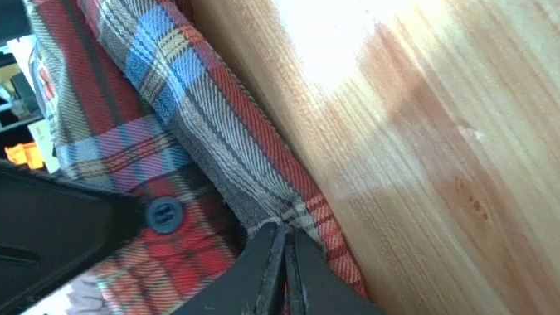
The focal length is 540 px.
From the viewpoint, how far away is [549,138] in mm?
67

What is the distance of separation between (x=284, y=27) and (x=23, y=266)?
0.311 feet

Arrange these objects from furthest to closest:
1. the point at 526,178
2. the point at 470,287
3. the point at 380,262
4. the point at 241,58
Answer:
the point at 241,58
the point at 380,262
the point at 470,287
the point at 526,178

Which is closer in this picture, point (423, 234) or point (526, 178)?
point (526, 178)

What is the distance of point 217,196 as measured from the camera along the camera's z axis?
16.6 centimetres

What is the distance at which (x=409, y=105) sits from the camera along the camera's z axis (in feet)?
0.29

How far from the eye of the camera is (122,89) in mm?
164

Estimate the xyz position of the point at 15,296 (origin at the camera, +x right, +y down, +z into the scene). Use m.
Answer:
(-0.071, 0.037, 0.142)

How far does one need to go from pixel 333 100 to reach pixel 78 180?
92mm

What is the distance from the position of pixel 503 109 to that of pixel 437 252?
0.118ft

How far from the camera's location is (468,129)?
0.261ft

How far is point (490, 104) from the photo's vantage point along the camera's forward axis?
0.07 meters

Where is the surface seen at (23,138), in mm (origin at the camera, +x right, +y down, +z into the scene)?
(-2268, -170, 4764)

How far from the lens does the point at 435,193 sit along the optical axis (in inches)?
3.65

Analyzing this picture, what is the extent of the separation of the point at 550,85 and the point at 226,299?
0.06 metres

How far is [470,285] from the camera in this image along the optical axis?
0.307 feet

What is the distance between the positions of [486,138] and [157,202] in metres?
0.11

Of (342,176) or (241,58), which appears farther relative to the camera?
(241,58)

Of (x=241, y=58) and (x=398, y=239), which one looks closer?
(x=398, y=239)

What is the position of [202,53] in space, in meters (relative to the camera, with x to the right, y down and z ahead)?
(-0.020, -0.027, 0.143)

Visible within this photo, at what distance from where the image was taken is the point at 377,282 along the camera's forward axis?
12.5 cm

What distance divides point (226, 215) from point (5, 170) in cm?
6.3

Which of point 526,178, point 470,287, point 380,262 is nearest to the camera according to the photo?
point 526,178
